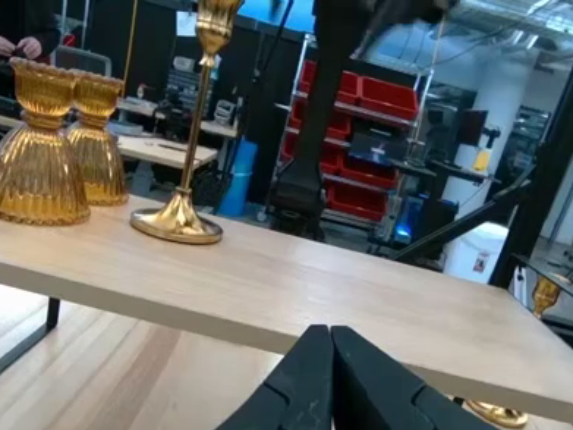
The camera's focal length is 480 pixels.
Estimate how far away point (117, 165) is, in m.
0.370
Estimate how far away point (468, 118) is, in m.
3.760
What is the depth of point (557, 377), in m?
0.261
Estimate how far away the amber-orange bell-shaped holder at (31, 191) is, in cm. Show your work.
True size ≈ 9.7 cm
Edge pixels: (26, 224), (68, 71)
Apparent size = √((68 - 26)² + (224 - 71)²) = 159 px
Depth = focal length × true size / apparent size = 480 × 9.7 / 159 = 29.3 cm
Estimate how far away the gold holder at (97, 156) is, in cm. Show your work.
True size ≈ 9.4 cm
Edge pixels: (92, 74), (99, 205)
Apparent size = √((99 - 92)² + (205 - 74)²) = 131 px
Depth = focal length × true size / apparent size = 480 × 9.4 / 131 = 34.4 cm
